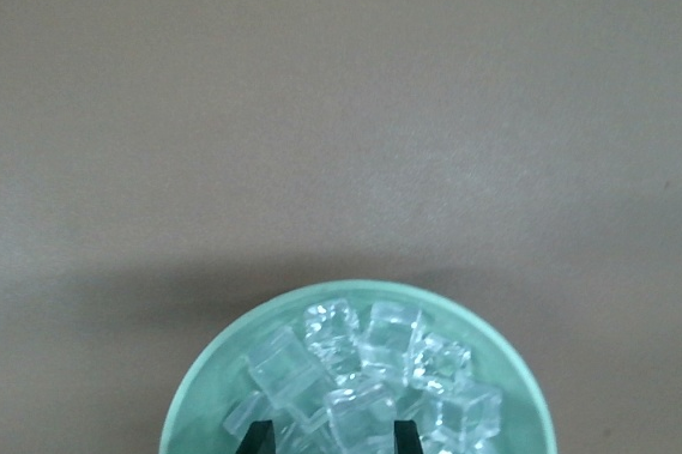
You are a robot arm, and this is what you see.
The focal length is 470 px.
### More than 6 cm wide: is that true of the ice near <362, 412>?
No

